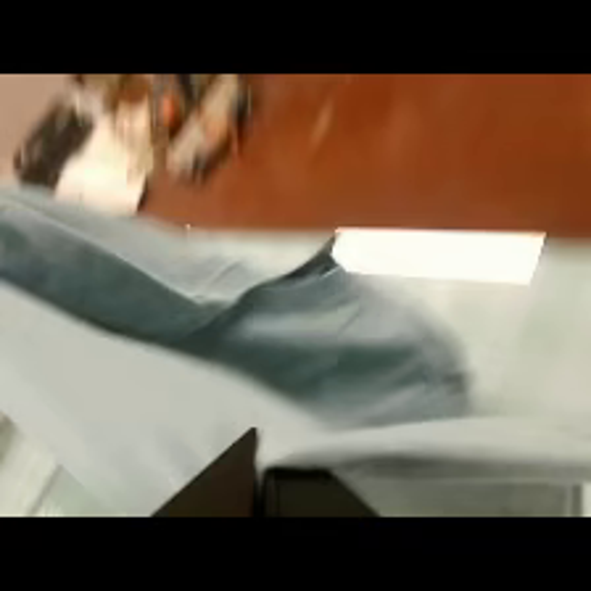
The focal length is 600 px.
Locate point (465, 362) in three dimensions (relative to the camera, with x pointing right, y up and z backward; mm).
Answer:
(190, -31, -550)

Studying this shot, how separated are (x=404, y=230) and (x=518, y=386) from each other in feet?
0.784

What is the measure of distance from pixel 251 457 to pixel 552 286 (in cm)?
45.7

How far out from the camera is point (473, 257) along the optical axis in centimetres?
60.5

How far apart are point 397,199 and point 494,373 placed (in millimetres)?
270

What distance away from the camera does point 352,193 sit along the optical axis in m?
0.769

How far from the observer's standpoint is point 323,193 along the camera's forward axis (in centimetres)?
80.5

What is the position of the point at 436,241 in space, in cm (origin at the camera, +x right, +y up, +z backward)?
(19.2, 9.3, -64.5)

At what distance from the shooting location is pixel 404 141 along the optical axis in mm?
754

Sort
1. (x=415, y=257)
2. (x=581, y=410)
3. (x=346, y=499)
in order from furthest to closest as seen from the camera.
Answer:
1. (x=415, y=257)
2. (x=581, y=410)
3. (x=346, y=499)

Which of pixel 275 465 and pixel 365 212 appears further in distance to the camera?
pixel 365 212

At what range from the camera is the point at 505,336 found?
0.541 metres

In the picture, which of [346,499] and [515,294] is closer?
[346,499]

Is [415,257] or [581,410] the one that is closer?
[581,410]

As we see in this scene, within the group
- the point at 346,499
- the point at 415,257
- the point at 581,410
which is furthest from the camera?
the point at 415,257

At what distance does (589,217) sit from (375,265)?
0.699 feet

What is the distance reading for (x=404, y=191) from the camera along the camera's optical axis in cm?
71.2

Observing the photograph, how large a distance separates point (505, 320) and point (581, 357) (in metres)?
0.076

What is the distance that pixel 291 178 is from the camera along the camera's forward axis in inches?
34.21

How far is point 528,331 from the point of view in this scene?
1.735 feet

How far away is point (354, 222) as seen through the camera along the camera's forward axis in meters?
0.742

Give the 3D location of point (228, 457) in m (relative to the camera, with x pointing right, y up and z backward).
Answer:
(-0.008, -0.036, -0.167)
